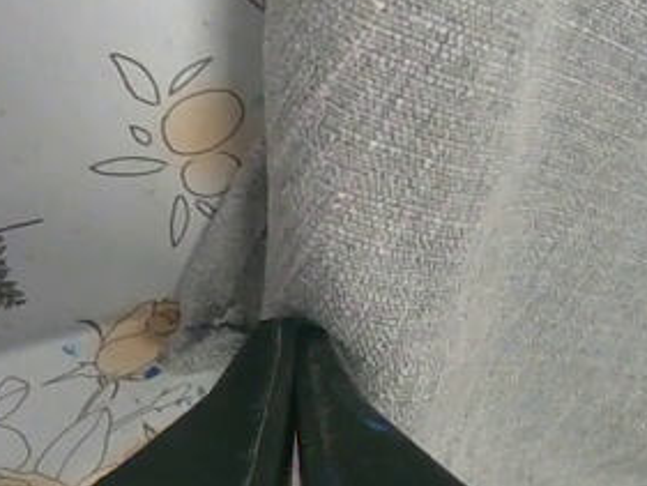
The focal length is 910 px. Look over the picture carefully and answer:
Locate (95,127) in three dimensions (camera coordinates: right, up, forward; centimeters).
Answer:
(-3.2, 1.6, 12.7)

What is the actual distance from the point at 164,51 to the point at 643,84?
93 millimetres

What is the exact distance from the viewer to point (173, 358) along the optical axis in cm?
16.4

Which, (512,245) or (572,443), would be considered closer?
(512,245)

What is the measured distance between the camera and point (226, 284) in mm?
157

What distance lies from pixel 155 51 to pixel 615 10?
80mm

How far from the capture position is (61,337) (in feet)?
0.488

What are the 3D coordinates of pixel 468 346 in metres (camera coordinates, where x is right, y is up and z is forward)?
(0.030, -0.021, 0.187)

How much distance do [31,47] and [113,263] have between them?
0.040 meters

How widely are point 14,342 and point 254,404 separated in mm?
58

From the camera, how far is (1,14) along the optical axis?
111 mm

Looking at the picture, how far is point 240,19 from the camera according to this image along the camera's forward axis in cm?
12.6

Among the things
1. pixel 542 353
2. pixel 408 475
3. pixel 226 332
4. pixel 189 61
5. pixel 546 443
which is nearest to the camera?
pixel 408 475

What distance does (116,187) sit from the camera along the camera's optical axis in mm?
135

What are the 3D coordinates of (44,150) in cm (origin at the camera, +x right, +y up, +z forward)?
(-3.9, 1.3, 12.6)

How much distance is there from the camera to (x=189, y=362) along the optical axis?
0.166m

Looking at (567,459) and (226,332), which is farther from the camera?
(567,459)

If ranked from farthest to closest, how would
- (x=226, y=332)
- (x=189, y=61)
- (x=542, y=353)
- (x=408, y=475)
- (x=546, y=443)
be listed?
(x=546, y=443)
(x=542, y=353)
(x=226, y=332)
(x=189, y=61)
(x=408, y=475)

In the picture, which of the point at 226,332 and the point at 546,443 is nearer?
the point at 226,332

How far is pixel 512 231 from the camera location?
0.574 feet

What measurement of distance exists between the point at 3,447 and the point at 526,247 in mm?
107

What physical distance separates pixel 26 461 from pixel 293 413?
7.5 centimetres

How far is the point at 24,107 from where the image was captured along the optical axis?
120 mm
